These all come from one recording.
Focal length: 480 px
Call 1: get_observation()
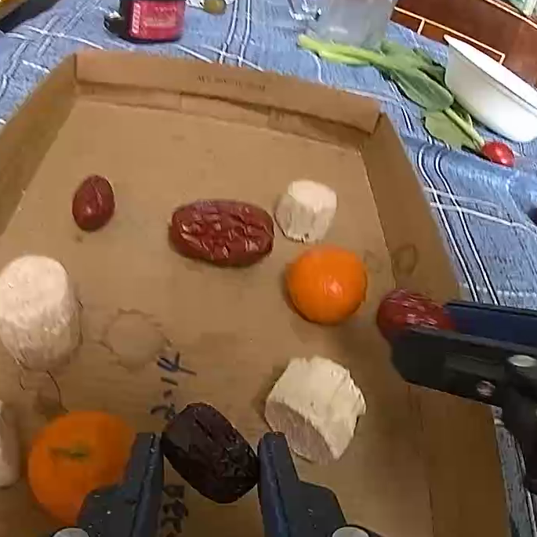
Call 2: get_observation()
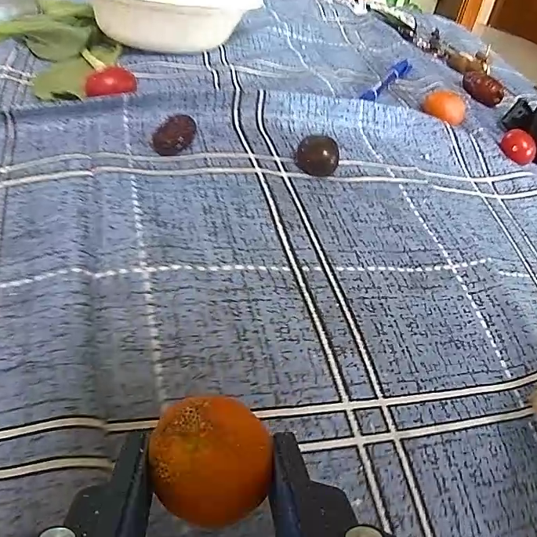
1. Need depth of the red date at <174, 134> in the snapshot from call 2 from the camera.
Depth: 25.2 centimetres.
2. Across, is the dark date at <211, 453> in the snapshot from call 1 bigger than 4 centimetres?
No.
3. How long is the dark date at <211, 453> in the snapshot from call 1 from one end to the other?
My estimate is 2.7 centimetres.
